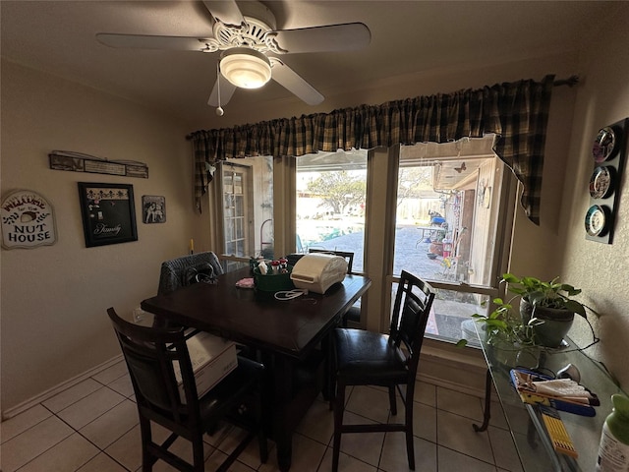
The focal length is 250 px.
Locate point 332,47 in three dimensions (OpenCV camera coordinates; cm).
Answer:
(8, -85, 115)

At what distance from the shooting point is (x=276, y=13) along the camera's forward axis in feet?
4.26

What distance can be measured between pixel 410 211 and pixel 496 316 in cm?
100

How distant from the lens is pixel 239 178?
300 cm

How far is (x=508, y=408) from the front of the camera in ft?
3.42

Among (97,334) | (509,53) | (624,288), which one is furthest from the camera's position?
(97,334)

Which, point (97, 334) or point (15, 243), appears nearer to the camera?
point (15, 243)

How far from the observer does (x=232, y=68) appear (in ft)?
3.80

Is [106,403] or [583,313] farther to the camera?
[106,403]

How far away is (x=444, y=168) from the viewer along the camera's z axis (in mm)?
2039

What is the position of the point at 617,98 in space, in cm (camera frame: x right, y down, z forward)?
(143, -64, 119)

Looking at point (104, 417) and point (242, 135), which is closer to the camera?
point (104, 417)

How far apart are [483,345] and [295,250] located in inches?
68.5

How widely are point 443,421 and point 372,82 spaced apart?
8.36 feet

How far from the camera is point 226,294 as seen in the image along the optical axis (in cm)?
163

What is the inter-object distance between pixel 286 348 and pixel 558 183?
197 cm

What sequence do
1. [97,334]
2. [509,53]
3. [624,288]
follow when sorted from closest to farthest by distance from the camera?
[624,288]
[509,53]
[97,334]

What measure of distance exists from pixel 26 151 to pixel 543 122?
3.46 meters

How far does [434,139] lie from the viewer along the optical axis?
179 cm

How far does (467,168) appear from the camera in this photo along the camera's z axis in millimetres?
1979

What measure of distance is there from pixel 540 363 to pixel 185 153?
348cm

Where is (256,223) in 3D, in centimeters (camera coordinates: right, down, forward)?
(-68, -14, 292)

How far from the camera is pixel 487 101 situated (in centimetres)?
165
